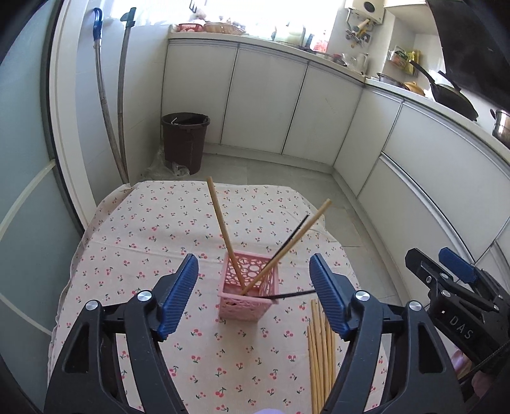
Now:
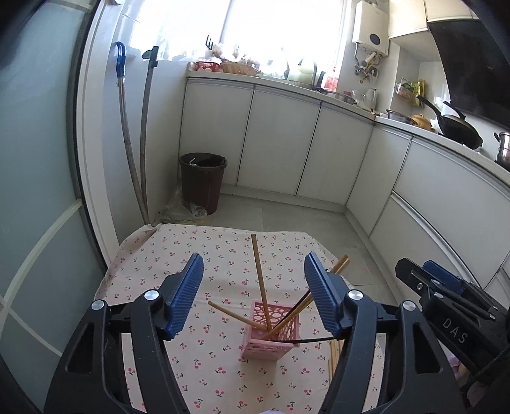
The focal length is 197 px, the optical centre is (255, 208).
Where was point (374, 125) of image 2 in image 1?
[363, 87]
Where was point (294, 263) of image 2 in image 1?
[276, 216]
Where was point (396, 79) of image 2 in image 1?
[389, 46]
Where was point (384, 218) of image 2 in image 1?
[372, 179]
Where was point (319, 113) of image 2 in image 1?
[306, 73]
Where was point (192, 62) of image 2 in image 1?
[174, 24]
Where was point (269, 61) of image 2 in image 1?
[256, 23]
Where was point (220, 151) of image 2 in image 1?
[202, 110]
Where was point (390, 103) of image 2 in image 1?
[382, 68]
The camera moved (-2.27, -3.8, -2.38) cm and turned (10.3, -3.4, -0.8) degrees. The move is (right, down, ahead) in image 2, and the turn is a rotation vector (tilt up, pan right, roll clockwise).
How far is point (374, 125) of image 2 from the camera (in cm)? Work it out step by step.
Same point in image 1: (363, 87)
Lens distortion: too large to triangulate
Estimated depth ≈ 104.0 cm
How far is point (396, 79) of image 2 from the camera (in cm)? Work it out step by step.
Same point in image 1: (389, 46)
Lens distortion: too large to triangulate
Estimated depth ≈ 102.1 cm
